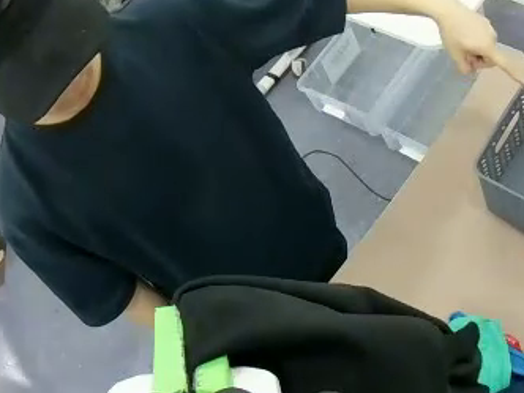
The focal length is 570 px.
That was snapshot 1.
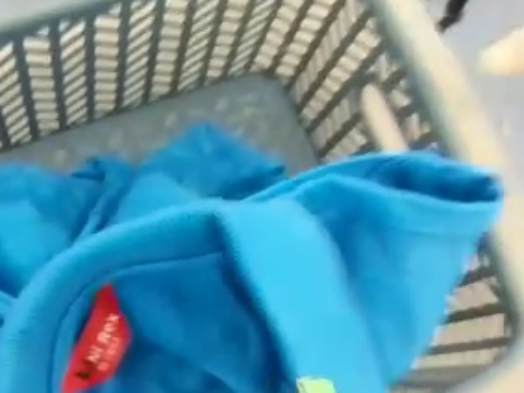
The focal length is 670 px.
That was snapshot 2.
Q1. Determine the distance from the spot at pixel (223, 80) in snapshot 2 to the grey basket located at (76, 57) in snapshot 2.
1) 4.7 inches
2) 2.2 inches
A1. 1)

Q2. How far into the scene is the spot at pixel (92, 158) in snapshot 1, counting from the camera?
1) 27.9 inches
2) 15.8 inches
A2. 1)

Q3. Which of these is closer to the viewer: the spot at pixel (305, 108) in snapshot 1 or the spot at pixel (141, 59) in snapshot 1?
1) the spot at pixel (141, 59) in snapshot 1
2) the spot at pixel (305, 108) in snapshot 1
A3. 1)

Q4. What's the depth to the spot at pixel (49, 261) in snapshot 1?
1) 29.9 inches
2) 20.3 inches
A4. 1)

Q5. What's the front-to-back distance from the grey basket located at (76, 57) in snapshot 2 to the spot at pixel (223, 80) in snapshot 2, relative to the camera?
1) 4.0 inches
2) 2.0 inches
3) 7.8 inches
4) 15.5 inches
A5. 1)

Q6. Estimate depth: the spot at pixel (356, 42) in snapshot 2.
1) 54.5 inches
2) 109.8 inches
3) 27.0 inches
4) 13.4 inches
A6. 4)

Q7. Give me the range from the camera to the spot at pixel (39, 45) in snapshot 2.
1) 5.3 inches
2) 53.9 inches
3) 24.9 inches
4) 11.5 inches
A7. 4)

